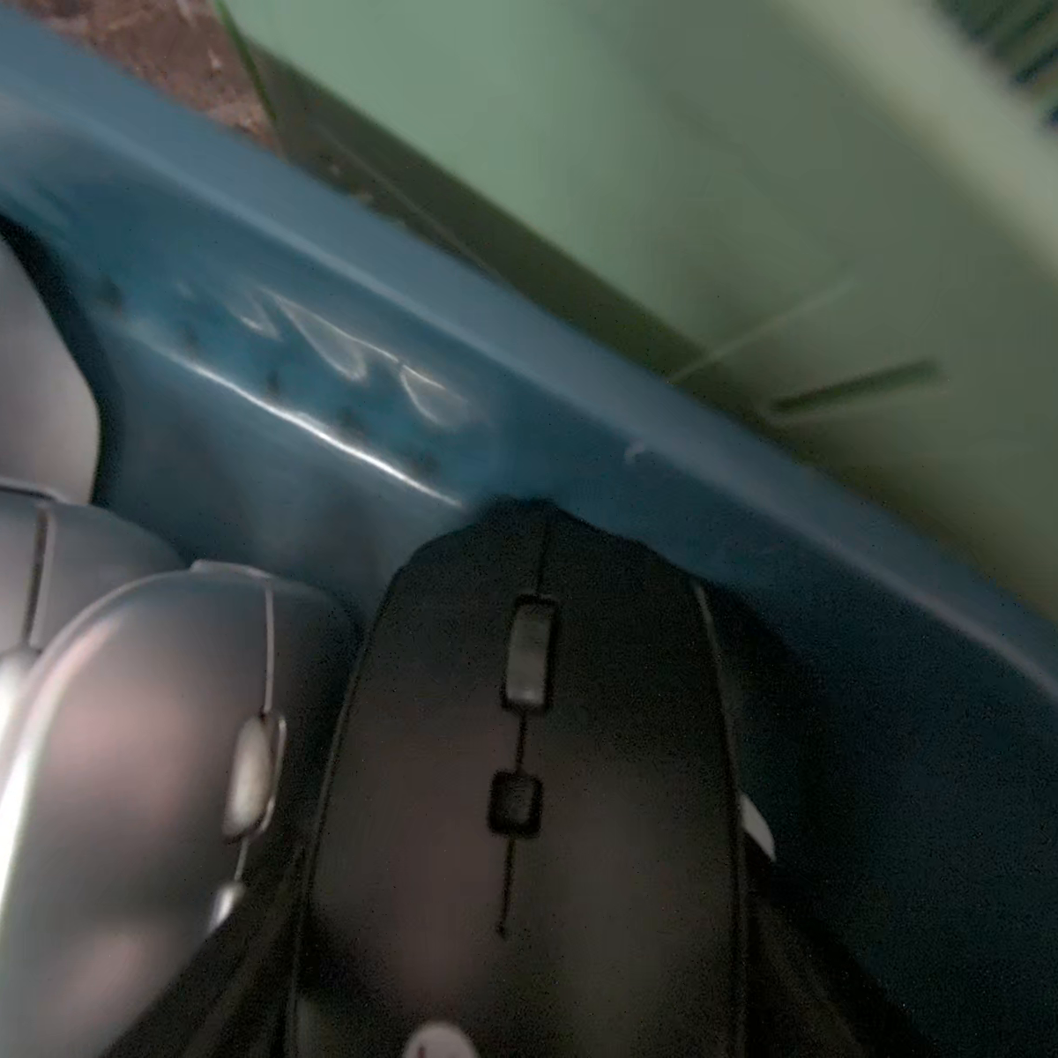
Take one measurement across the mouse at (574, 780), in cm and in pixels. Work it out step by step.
Physical size ≈ 4.9 cm
Edge pixels: (324, 780), (735, 780)
Size in the image = 735 − 324 = 411 px
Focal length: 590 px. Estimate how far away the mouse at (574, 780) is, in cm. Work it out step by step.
Distance = focal length × physical size ÷ size in the image = 590 × 4.9 ÷ 411 = 7.0 cm
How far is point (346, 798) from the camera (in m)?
0.071
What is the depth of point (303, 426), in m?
0.112
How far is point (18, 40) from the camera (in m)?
0.048
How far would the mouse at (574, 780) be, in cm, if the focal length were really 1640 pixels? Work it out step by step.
Distance = focal length × physical size ÷ size in the image = 1640 × 4.9 ÷ 411 = 19.6 cm
